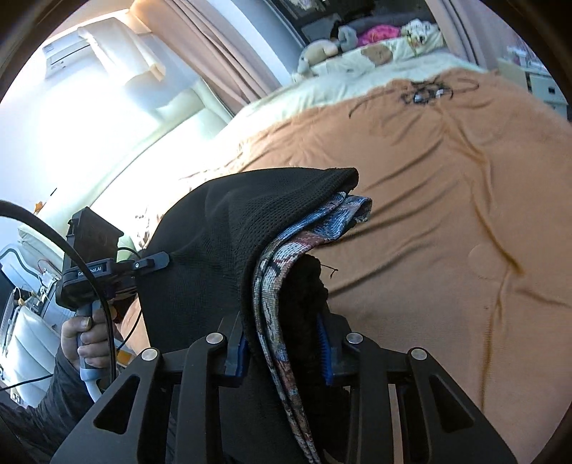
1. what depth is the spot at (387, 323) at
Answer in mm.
195 millimetres
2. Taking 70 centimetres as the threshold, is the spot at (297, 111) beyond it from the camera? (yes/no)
yes
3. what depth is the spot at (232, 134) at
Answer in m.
1.066 metres
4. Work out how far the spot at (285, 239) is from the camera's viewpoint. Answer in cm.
7.9 centimetres
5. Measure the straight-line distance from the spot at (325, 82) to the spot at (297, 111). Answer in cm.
26.2 centimetres
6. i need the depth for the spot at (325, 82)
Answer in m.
0.897 metres
